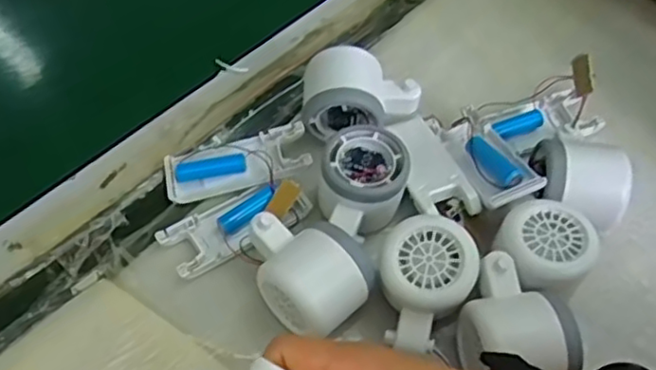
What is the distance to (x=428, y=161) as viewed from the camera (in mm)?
476

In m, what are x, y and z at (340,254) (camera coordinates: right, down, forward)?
(0.007, 0.041, 0.387)

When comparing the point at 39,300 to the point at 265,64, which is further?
the point at 265,64

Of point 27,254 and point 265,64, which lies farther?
point 265,64

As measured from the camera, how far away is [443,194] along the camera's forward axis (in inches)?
17.92

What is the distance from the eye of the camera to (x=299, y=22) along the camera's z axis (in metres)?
0.583

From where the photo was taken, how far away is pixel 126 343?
0.390 meters

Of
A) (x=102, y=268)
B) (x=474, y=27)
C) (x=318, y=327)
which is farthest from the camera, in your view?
(x=474, y=27)

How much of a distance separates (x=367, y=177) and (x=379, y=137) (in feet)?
0.106

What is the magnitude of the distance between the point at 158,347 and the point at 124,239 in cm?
9.2

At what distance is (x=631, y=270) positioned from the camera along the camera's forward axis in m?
0.461

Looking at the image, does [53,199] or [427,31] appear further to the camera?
[427,31]

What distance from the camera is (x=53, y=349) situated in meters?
0.385

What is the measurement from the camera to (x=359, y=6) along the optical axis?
591 mm

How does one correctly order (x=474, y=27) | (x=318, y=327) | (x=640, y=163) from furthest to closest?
(x=474, y=27) > (x=640, y=163) > (x=318, y=327)

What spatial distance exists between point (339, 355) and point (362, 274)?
103 millimetres

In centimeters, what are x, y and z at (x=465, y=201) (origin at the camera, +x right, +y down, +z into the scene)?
(9.2, 1.2, 44.9)

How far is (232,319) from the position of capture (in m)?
0.419

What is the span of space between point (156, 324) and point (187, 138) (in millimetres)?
158

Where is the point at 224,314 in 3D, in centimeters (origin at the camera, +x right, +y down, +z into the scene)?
(-6.8, 8.5, 42.0)

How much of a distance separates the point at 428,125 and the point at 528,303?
0.165 meters

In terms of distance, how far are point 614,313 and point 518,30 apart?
9.90 inches

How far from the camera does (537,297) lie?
1.270 feet
